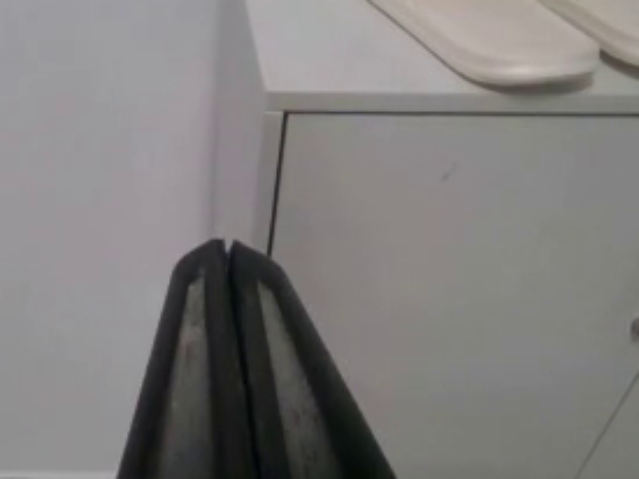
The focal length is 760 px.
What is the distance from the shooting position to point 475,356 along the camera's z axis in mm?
452

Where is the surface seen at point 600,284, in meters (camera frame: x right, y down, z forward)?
(0.143, 0.025, 0.435)

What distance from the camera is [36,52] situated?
1.837 ft

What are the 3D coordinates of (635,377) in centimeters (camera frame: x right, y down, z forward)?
(18.3, 8.4, 49.1)

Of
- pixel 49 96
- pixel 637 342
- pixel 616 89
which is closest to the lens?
pixel 616 89

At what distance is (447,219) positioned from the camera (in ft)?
1.266

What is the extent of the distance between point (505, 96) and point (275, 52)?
0.332 ft

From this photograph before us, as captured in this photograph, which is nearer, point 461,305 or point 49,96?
point 461,305

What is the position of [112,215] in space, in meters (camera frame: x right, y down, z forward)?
(-0.183, -0.022, 0.651)

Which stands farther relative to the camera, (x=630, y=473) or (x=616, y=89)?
(x=630, y=473)

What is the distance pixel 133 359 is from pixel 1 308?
0.143 metres

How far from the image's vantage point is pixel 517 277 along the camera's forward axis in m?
0.419

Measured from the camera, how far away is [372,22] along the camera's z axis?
15.87 inches

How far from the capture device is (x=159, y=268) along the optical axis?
688 millimetres

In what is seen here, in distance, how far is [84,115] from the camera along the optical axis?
1.952 ft

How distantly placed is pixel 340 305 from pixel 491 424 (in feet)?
0.503

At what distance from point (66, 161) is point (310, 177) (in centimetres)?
33.5

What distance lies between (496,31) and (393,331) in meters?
0.157

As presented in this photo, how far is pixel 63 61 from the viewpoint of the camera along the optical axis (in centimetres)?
57.0

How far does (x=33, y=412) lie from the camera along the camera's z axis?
2.572 feet

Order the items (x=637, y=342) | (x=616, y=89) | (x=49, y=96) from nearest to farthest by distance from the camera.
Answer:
(x=616, y=89)
(x=637, y=342)
(x=49, y=96)

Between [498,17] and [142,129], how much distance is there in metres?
0.317
